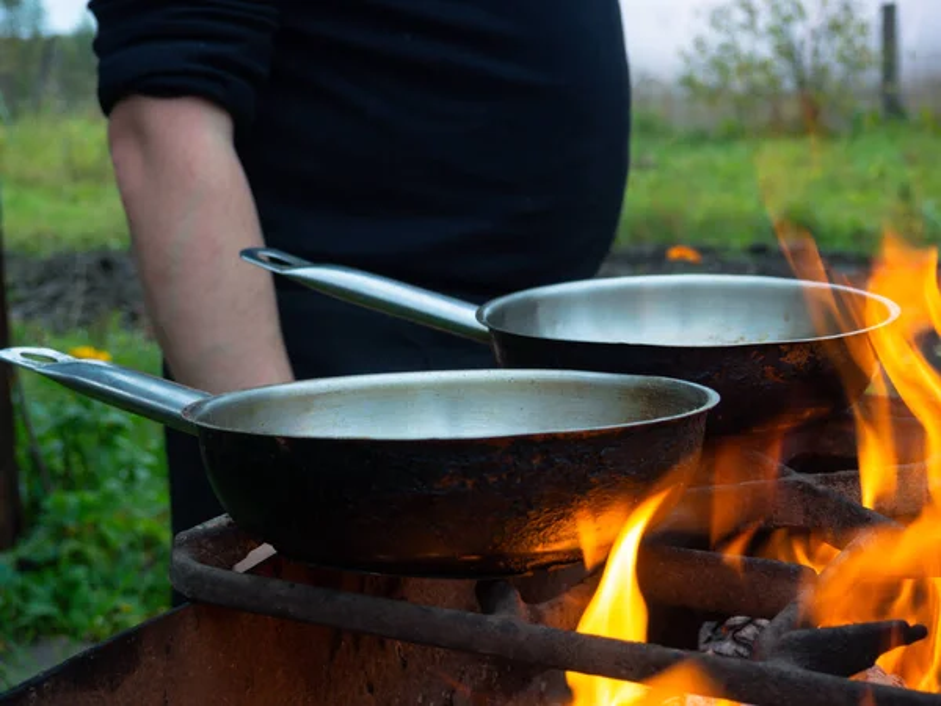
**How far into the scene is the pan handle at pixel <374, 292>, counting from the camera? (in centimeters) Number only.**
132

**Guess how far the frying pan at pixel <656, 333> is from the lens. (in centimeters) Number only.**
139

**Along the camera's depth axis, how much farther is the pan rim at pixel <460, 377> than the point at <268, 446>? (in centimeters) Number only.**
16

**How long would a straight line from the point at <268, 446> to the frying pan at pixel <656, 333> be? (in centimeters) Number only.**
46

